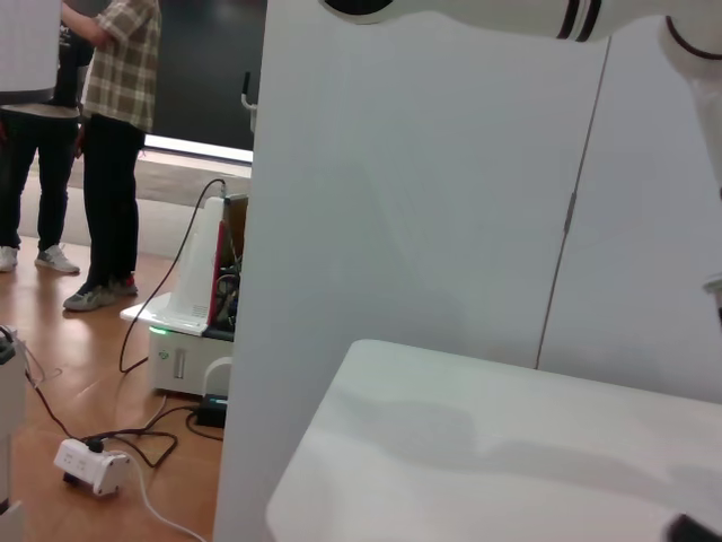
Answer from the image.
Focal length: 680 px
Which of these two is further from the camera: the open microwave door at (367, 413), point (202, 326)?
This photo doesn't show any open microwave door.
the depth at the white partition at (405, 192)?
~0.76 meters
